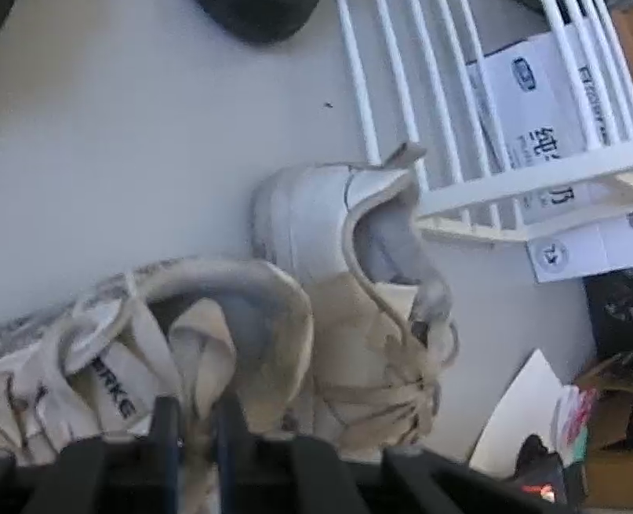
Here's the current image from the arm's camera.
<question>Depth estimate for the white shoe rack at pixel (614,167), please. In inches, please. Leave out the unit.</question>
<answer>12.8</answer>
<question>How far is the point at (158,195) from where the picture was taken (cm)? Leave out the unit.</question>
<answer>34.2</answer>
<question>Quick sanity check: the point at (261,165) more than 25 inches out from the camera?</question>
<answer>nope</answer>
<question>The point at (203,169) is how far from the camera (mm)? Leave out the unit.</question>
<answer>369</answer>
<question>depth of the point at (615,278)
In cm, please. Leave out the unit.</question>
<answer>79.6</answer>
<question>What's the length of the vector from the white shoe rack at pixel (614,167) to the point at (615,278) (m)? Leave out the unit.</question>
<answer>0.545</answer>
